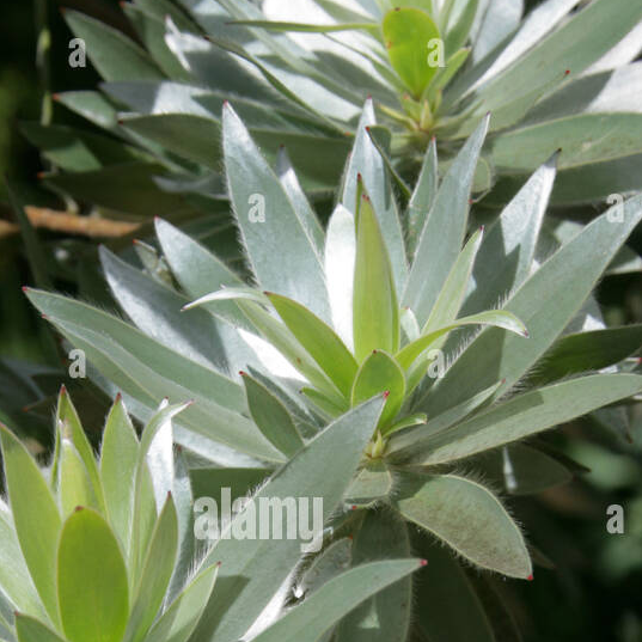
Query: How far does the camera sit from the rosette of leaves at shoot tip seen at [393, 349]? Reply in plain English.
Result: Judging by eye, the rosette of leaves at shoot tip seen at [393, 349] is 81 cm from the camera.
